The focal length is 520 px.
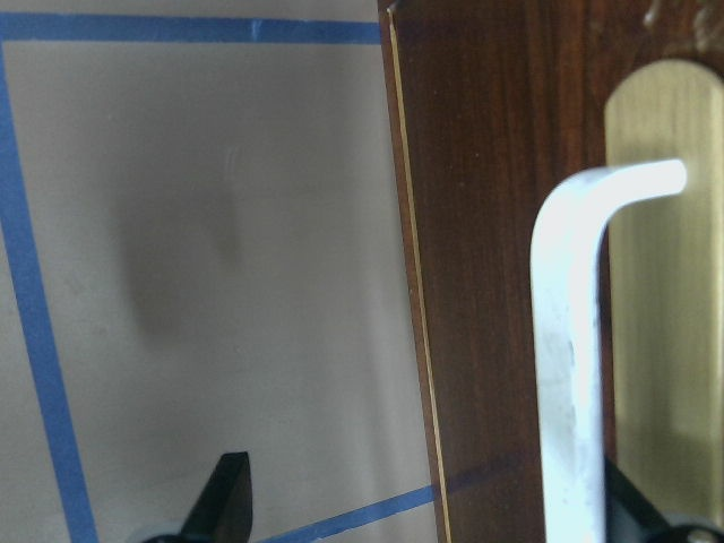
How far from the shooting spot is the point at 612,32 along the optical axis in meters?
0.13

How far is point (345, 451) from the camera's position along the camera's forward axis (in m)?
0.27

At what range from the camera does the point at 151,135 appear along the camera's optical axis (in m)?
0.22

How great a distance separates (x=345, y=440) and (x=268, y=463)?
0.130 feet

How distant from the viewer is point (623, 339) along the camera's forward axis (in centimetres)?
13.5

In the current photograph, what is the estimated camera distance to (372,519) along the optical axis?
0.911ft

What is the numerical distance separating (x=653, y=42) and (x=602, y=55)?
15 millimetres

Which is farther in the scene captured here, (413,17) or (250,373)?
(250,373)

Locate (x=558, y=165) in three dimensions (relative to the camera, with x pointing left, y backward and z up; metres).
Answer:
(-0.058, -0.158, 0.032)

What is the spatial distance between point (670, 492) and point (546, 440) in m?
0.04

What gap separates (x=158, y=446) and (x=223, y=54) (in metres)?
0.17

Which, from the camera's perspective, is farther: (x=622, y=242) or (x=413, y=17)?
(x=413, y=17)

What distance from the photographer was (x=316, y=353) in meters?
0.26

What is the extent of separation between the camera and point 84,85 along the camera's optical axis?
0.677 feet

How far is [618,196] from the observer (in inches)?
4.31

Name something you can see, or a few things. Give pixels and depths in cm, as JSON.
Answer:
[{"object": "thin white handle", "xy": [569, 362], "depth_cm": 11.4}, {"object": "brass-coloured plate", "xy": [669, 293], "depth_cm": 12.1}]

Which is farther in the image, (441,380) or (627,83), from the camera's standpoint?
(441,380)

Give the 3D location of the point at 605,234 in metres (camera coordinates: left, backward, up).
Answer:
(-0.063, -0.137, 0.010)
